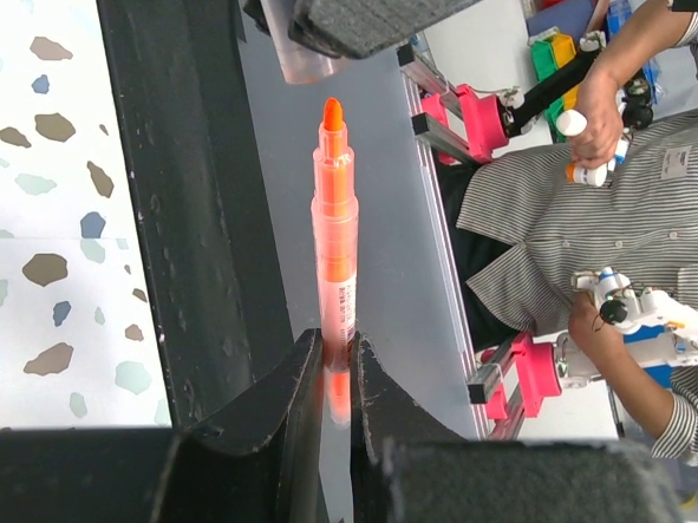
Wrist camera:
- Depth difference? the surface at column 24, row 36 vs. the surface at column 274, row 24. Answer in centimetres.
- approx. 15.3 cm
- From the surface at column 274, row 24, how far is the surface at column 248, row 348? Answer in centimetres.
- approx. 25.6 cm
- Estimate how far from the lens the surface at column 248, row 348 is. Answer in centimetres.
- approx. 30.2 cm
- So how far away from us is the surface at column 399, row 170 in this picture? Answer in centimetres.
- approx. 62.8 cm
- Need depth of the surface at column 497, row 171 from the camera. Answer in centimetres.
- approx. 113.9 cm
